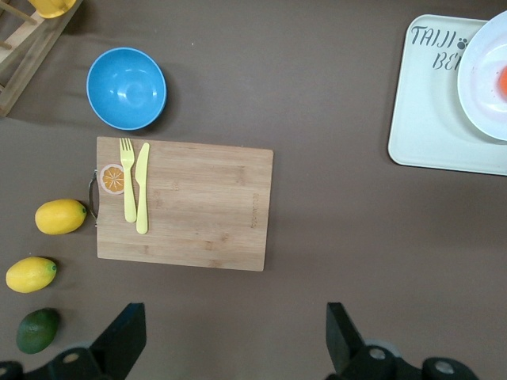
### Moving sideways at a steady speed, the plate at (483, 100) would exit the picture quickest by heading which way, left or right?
Right

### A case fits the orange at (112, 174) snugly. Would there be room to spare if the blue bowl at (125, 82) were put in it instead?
No

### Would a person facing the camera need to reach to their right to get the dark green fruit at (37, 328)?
Yes

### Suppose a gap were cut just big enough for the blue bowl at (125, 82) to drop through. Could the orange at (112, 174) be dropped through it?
Yes

